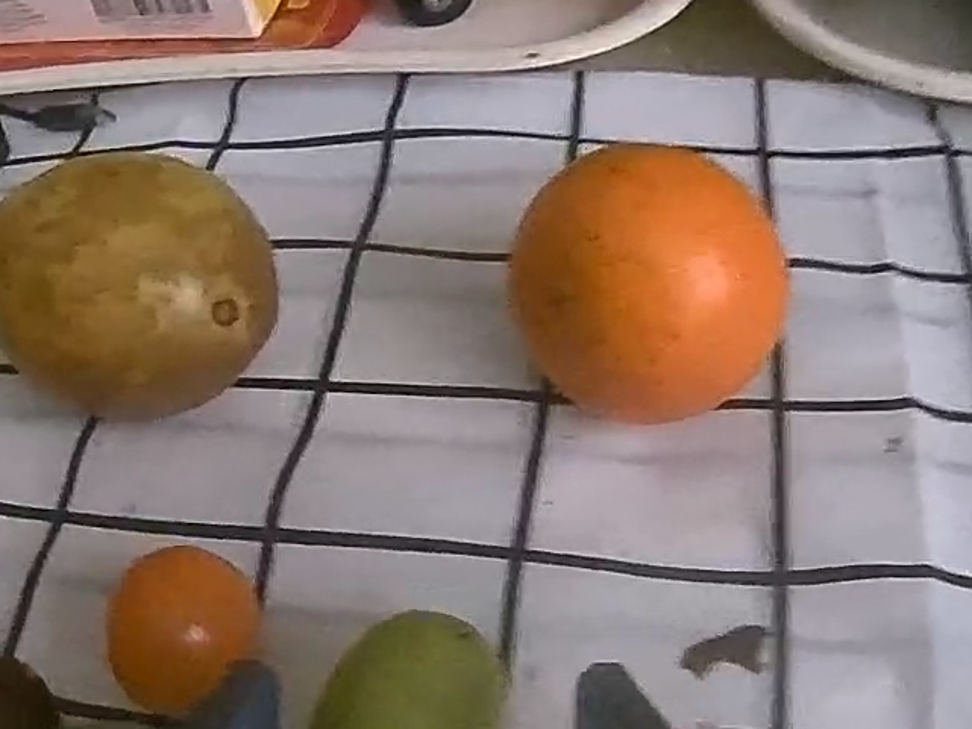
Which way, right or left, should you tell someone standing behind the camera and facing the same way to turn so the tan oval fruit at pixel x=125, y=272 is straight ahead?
left
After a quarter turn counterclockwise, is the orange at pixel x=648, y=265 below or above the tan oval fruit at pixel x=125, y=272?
above
